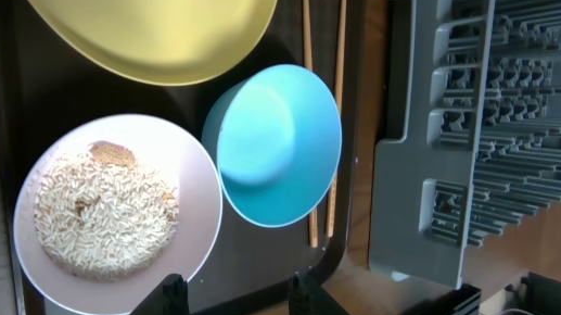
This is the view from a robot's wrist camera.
Imagine arms parked at each side of the frame. Which arm, right or left, would need to stretch less to reach the white bowl near [158, 140]?
=> left
To back away from the white bowl near [158, 140], should the gripper move toward the right or left side of the image?
=> right
Does moving the black tray near [54, 91] to the image centre require increasing its x-coordinate?
=> yes
In a right-to-left scan of the image, is the black tray near [54, 91] met after or before the midpoint?
=> after
